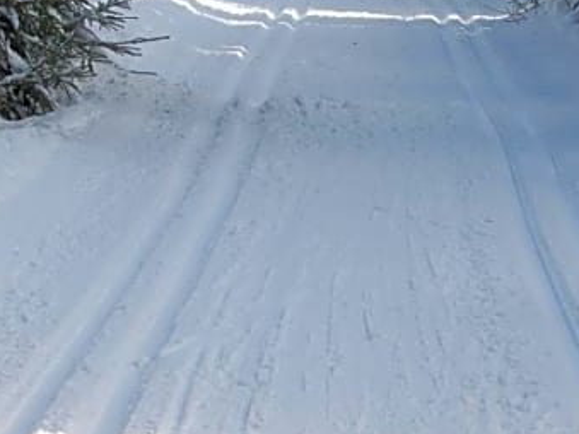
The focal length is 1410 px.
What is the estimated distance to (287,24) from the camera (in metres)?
17.8

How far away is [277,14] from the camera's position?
1883 cm

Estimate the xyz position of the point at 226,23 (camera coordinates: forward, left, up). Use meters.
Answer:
(17.64, 0.79, 2.42)

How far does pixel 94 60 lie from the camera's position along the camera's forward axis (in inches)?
496

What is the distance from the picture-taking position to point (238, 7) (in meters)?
19.4

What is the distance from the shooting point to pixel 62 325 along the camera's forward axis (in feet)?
21.3

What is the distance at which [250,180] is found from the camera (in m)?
9.40

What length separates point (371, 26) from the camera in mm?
17848

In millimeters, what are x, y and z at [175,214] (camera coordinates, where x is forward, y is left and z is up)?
(8441, 676, 18)

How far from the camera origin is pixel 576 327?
6458 millimetres

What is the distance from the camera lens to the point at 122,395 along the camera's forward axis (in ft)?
18.6
